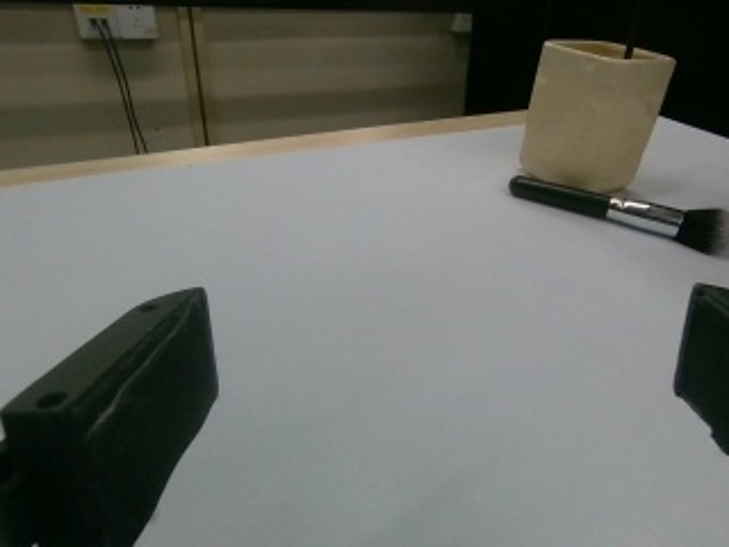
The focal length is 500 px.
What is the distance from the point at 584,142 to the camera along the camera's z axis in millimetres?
370

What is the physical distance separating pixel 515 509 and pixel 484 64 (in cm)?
142.0

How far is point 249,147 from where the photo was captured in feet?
1.697

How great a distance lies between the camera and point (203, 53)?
1.387 meters

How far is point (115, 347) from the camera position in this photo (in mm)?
73

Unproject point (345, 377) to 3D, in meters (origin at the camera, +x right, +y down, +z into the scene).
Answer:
(-0.008, 0.047, 0.223)

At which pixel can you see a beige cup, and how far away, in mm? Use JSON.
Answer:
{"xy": [595, 112], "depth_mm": 356}

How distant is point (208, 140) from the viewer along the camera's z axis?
5.001ft

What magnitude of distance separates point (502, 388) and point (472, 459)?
0.042 m

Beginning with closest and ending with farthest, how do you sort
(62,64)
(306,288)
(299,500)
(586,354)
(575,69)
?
(299,500), (586,354), (306,288), (575,69), (62,64)

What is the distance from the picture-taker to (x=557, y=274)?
0.988 ft

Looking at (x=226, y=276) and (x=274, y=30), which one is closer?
(x=226, y=276)

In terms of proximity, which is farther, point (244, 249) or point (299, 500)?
point (244, 249)

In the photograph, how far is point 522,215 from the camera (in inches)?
14.45

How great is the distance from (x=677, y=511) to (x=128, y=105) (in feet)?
4.872

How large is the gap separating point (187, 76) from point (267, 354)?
1.374m

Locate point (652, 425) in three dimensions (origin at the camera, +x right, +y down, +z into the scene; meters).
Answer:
(0.125, 0.066, 0.206)

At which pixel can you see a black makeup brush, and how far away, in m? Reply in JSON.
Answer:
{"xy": [618, 208], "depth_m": 0.358}

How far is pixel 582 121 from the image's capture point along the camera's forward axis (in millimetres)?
364
